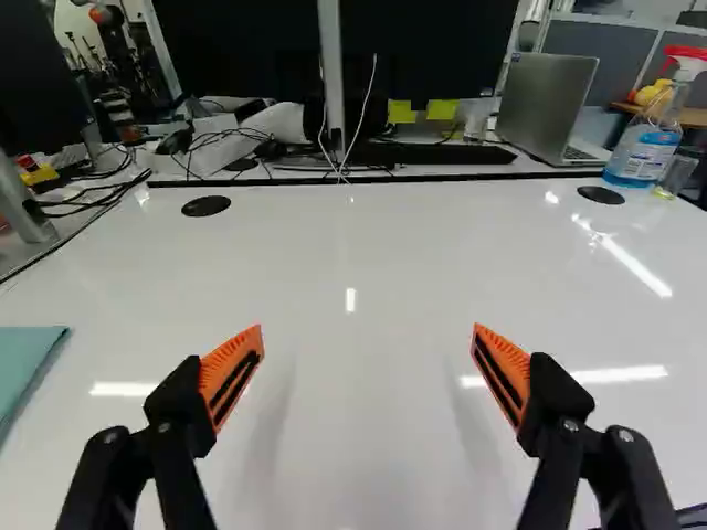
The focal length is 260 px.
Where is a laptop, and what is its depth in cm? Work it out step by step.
Position in the image: (560, 106)
Opposite edges: (549, 54), (549, 163)
Apparent size = 163 - 54 = 109 px
Real size ≈ 25.4 cm
Distance from the camera = focal length · real size / apparent size = 260 · 25.4 / 109 = 60.6 cm
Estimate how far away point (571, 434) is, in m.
0.100
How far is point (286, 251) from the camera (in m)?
0.401
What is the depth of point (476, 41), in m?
0.559
